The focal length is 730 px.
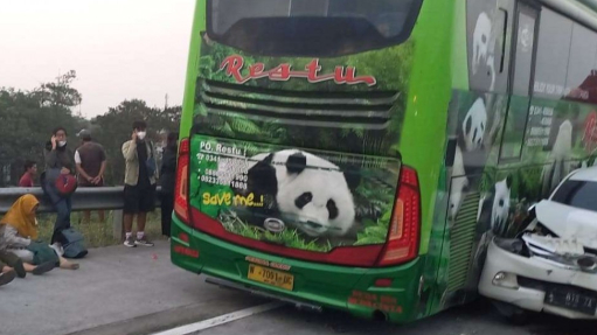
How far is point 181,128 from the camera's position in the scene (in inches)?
298

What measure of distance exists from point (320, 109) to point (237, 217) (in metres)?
1.37

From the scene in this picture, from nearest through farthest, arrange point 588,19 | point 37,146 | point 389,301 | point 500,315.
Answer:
1. point 389,301
2. point 500,315
3. point 588,19
4. point 37,146

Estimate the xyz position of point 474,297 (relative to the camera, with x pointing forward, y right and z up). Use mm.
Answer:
(7605, 1844, -1356)

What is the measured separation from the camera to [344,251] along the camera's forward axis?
21.2 ft

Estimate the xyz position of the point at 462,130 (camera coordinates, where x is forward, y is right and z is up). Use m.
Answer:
(6.56, 1.47, 0.34)

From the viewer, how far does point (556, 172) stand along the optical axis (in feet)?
30.3

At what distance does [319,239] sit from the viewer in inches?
259

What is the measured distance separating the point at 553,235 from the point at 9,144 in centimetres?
831

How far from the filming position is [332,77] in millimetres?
6461

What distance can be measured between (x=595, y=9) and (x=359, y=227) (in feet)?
18.2

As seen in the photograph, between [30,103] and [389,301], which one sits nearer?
[389,301]

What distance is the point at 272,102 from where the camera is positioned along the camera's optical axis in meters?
6.83

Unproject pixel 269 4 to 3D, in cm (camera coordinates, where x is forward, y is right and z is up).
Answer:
(693, -28, 156)

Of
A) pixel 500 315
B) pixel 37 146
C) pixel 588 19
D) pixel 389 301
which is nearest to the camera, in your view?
pixel 389 301

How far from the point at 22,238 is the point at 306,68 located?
433cm

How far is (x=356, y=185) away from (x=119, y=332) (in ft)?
8.04

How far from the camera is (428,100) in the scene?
6120 mm

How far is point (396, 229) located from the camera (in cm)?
624

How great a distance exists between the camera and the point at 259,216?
6899 millimetres

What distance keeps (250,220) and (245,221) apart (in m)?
0.06

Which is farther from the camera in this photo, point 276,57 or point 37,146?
point 37,146
